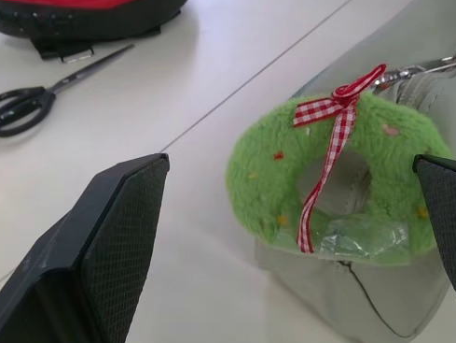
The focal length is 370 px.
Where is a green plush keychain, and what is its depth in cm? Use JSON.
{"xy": [352, 127], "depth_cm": 12.0}
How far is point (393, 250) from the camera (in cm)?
12.3
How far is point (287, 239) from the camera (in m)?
0.137
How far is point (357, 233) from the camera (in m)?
0.129
